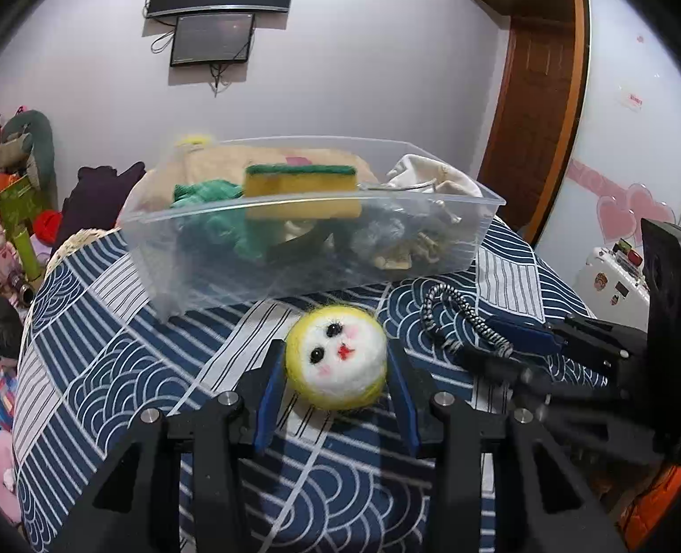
Pixel x=198, y=491 and pixel x=515, y=254: how much farther off is the second one? A rough figure will do.
Answer:
about 8 in
Which has the larger depth value, pixel x=301, y=114 or pixel x=248, y=361?
Answer:
pixel x=301, y=114
What depth would a depth sensor at the camera report for pixel x=549, y=143? A rough figure will do.
Answer:
about 53 in
What's the spatial distance between pixel x=549, y=143 and pixel x=343, y=185? A rough figure will do.
Answer:
about 83 in
Say whether pixel x=466, y=290 is located less than 5.1 in from the camera that shot this. Reply YES or NO.
Answer:
NO
depth of pixel x=343, y=185
A rough figure will do.
Answer:
about 6 in
How much distance lies between pixel x=466, y=290 and pixel x=198, y=491, point to point? A rough figure will do.
Answer:
about 8 in
